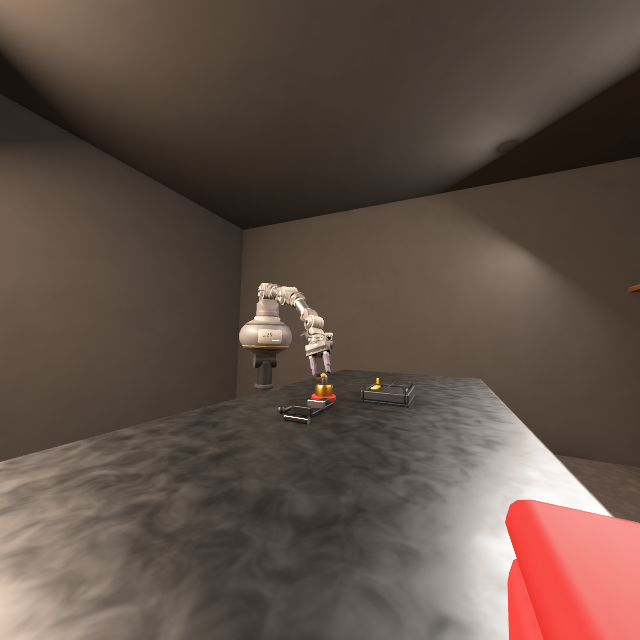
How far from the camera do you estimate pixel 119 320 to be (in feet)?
9.61

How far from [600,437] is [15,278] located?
17.874 ft

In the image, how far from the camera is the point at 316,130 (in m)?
2.46

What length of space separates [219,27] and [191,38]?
0.21 meters

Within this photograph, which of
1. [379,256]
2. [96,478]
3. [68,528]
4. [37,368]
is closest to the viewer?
[68,528]

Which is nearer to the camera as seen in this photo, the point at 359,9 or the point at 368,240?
the point at 359,9

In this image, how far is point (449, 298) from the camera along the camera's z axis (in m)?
3.32

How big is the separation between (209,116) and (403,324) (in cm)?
295.3

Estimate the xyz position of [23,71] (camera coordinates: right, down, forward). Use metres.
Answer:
(-2.136, -1.790, 1.966)

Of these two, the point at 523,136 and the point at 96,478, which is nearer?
the point at 96,478

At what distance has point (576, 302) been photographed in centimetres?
282.2

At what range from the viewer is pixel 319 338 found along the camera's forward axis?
1.14 m

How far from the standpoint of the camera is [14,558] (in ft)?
0.96

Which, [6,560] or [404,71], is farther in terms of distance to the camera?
[404,71]

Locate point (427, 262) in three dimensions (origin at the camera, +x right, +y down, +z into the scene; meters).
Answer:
(1.361, -0.728, 3.456)

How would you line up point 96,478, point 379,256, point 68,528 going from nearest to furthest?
point 68,528
point 96,478
point 379,256

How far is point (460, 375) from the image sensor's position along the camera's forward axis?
3209 millimetres

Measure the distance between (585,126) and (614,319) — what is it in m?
1.80

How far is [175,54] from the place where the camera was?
182.3 cm

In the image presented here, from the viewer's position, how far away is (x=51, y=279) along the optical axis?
2.42m

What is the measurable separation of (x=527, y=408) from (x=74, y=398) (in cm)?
455.1

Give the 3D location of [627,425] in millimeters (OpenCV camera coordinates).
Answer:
(2927, 1004, 2598)

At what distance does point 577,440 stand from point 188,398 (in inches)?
176.30
